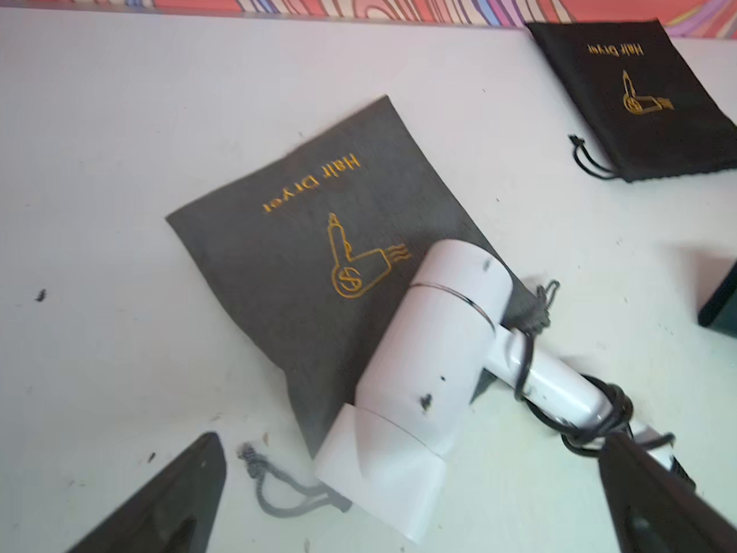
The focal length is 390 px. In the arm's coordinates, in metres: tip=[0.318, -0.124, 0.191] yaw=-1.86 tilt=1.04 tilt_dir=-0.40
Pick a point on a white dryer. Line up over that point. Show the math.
White dryer: pixel (431, 353)
Spot straight below the gripper: (365, 478)
Gap right in the picture ≈ 0.032 m
Gap up in the picture ≈ 0.057 m
Picture right, in the arm's axes = (cos(yaw), sin(yaw)) = (cos(-1.86), sin(-1.86)) = (-0.285, -0.958)
Picture up, in the arm's axes = (-sin(yaw), cos(yaw)) = (0.958, -0.285)
Move = gap right · picture right + gap up · picture up = 0.032 · (-0.285, -0.958) + 0.057 · (0.958, -0.285) = (0.045, -0.047) m
Target = tip + move = (0.318, -0.124) + (0.045, -0.047) = (0.363, -0.171) m
Length of the move = √(0.045² + (-0.047)²) = 0.065 m
Lined up before the move (within 0.02 m)? 0.065 ≥ 0.02, so no
